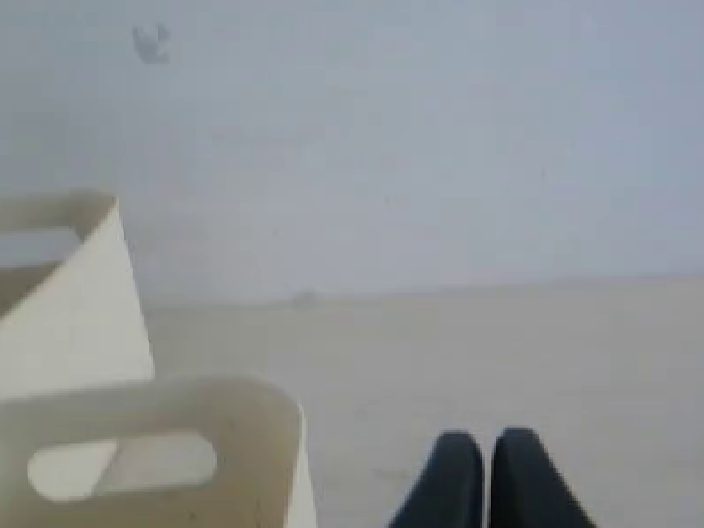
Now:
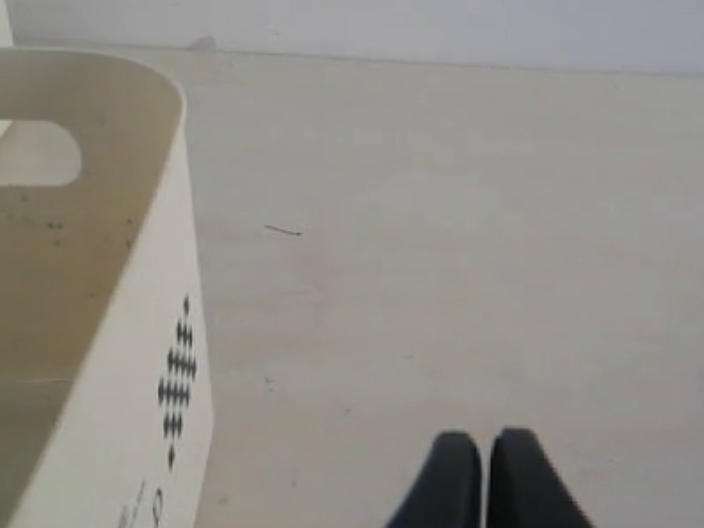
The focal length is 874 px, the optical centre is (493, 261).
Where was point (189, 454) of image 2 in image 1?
out of view
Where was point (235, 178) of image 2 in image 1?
[342, 426]
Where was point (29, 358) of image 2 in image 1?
out of view
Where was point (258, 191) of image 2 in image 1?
[363, 436]
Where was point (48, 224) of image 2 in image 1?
[190, 516]
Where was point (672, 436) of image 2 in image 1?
out of view
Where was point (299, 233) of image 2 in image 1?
[403, 476]
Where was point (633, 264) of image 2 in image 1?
out of view
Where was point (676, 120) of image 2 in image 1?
out of view
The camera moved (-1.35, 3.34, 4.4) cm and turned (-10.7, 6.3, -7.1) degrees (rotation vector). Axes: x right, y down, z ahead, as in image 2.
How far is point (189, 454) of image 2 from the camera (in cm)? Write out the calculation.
Match in image 1: out of view, so can't triangulate
Depth ≈ 29.6 cm
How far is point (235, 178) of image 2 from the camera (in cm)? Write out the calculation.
Match in image 1: (342, 426)
Lens distortion: small
Without the rotation = (342, 426) rotated by (10.7, -6.3, 7.1) degrees = (234, 237)
Disparity in y = 237 − 178 = 59 px
Pixels from centre = 237 − 261 = -24 px
Depth = (focal length × move down − pixels from centre × move ahead) ÷ disparity = (874 × 3.34 − (-24) × 4.4) ÷ 59 = (2919.16 − (-105.6)) ÷ 59 = 3024.76 ÷ 59 = 51.3 cm
